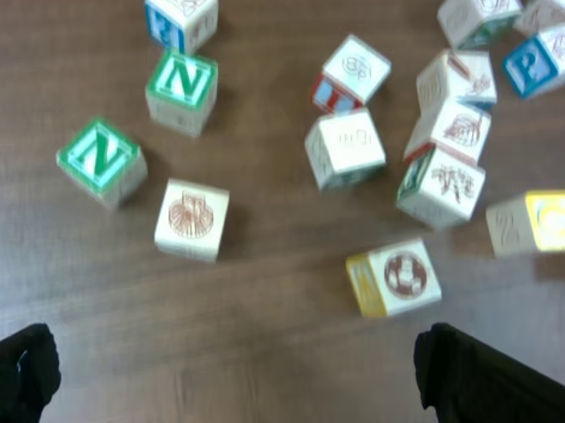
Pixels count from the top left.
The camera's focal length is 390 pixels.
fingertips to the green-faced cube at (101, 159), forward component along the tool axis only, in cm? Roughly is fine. 11
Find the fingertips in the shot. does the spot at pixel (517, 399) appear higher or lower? lower
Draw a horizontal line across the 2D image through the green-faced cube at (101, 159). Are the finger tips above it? no
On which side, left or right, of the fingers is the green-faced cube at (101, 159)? left
